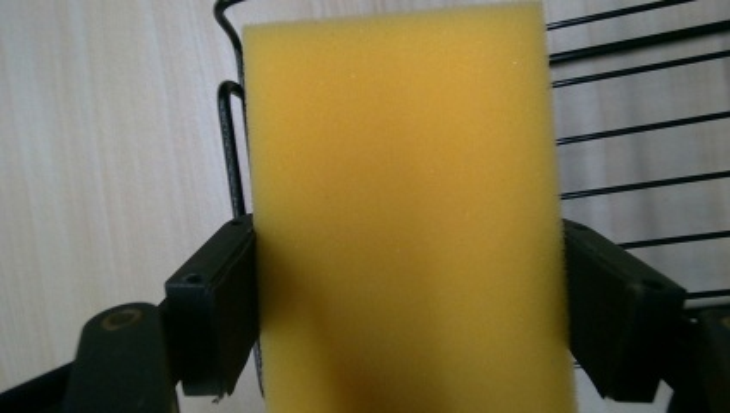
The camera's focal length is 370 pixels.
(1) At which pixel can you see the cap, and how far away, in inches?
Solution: Not in frame.
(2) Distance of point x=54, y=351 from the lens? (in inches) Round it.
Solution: 7
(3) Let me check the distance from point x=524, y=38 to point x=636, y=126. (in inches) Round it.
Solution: 4
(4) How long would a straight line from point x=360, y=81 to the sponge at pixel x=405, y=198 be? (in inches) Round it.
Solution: 1
